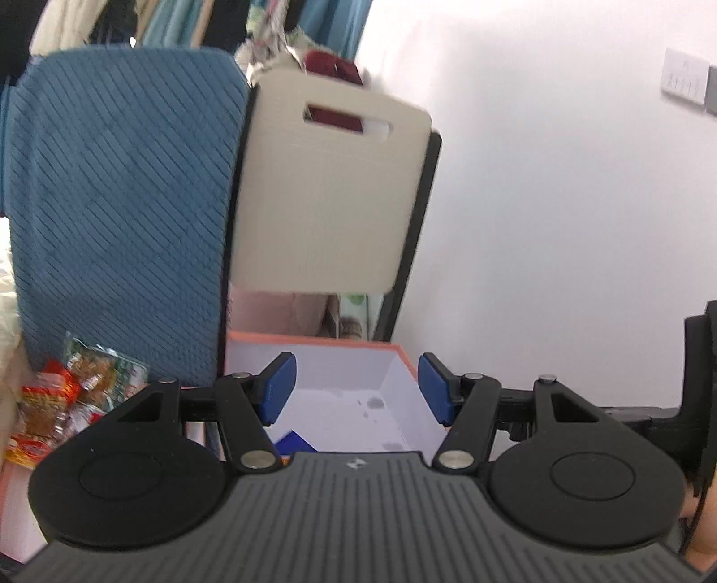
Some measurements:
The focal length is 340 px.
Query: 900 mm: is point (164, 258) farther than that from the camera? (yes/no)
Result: no
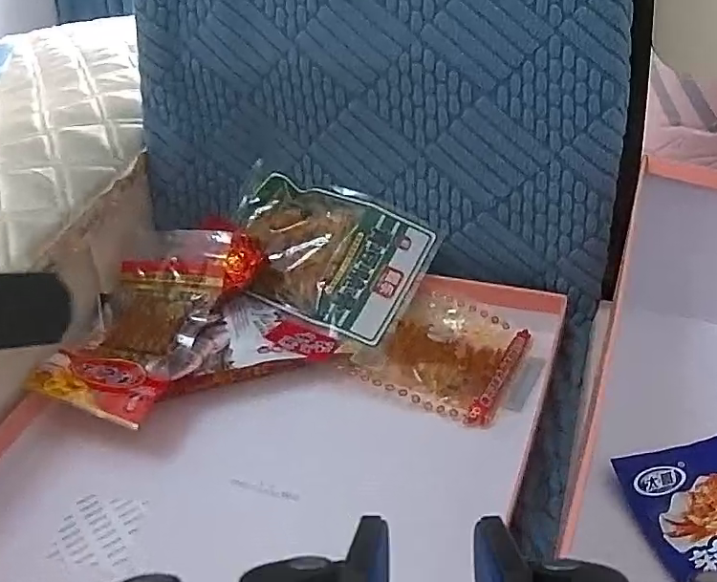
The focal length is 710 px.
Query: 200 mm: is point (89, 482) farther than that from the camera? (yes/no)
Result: yes
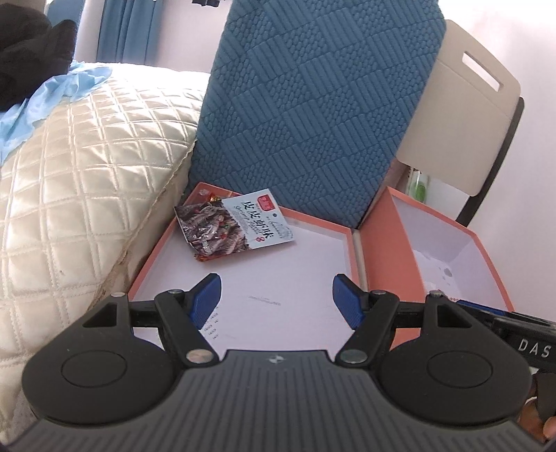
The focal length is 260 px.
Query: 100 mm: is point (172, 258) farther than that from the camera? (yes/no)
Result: yes
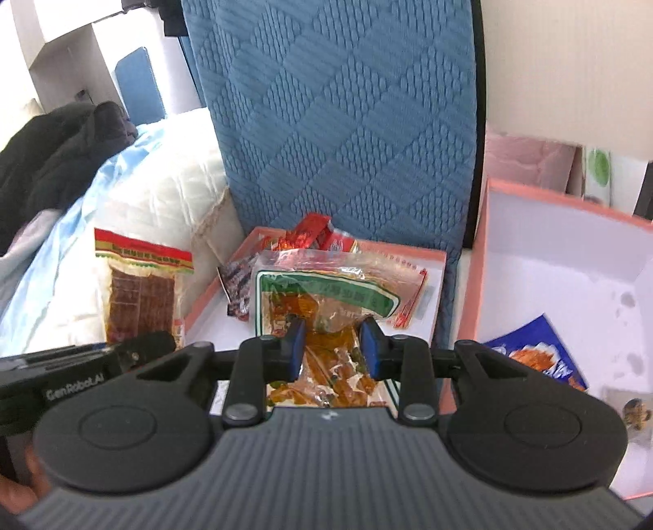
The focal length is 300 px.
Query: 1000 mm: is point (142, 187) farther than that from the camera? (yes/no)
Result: no
